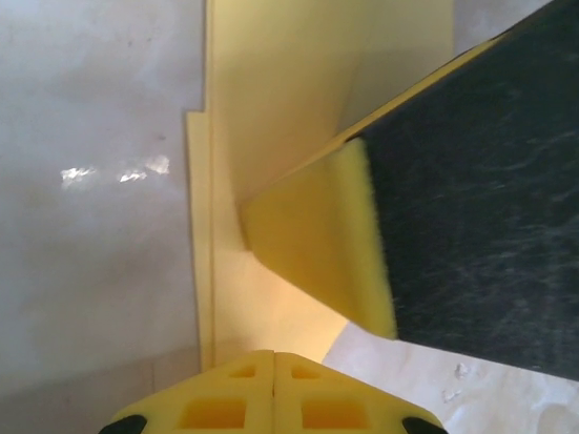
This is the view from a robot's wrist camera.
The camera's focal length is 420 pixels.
Point (90, 222) sits 7.7 cm from the camera.
From the lens, point (162, 1) is about 8.3 cm away.
The range from the camera to point (367, 273) is 6.4 cm.
